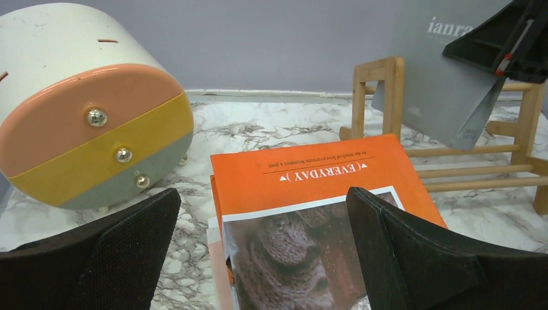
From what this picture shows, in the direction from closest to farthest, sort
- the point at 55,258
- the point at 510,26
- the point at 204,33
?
the point at 55,258, the point at 510,26, the point at 204,33

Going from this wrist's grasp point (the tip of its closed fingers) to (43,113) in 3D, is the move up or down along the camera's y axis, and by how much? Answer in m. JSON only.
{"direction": "up", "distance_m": 0.064}

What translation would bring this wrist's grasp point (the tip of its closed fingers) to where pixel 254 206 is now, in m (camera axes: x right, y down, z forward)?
(-0.009, 0.016, 0.050)

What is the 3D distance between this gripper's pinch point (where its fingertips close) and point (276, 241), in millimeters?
58

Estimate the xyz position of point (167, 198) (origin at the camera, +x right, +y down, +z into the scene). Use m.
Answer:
(-0.051, 0.019, 0.131)

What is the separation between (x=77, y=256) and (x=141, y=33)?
21.59 inches

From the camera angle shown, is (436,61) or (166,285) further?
(166,285)

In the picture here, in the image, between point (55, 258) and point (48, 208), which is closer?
point (55, 258)

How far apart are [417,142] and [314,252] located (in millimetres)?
495

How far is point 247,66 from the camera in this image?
1.934 ft

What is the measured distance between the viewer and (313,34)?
1.746 feet

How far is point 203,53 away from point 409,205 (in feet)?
1.591

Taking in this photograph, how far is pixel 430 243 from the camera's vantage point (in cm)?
7.4

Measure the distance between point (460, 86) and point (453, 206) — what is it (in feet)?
0.956

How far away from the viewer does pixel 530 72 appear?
26.1 centimetres

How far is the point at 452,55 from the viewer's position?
1.059 feet

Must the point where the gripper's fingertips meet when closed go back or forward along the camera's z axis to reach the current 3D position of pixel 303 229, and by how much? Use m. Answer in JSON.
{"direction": "forward", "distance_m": 0.052}

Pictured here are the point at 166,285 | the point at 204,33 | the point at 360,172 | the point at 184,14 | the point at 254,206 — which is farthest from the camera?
the point at 204,33

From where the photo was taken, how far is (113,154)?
372 mm

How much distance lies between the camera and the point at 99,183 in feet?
1.281

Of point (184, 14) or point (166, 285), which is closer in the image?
point (166, 285)

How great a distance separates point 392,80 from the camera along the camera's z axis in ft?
1.187

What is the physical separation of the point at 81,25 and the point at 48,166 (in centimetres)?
17.7

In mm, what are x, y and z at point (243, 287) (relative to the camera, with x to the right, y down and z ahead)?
(-20, 79, 170)

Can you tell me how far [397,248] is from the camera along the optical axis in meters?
0.091

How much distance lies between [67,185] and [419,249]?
41.6cm

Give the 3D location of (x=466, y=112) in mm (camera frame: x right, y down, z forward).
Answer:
(214, -52, 312)
